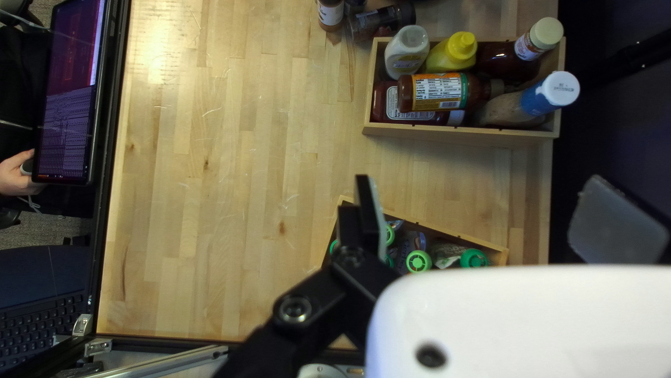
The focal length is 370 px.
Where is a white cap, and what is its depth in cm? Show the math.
Pixel: (560, 87)
Edge pixels: (546, 77), (575, 100)
Size in the image = √((575 - 546)² + (100 - 77)²) = 37 px
True size ≈ 4.4 cm
Distance = focal length · true size / size in the image = 370 · 4.4 / 37 = 44.0 cm
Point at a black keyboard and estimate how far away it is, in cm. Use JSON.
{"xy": [40, 319], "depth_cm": 80.2}
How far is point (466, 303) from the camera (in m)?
0.082
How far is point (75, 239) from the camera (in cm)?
139.3
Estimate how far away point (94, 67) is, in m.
0.643
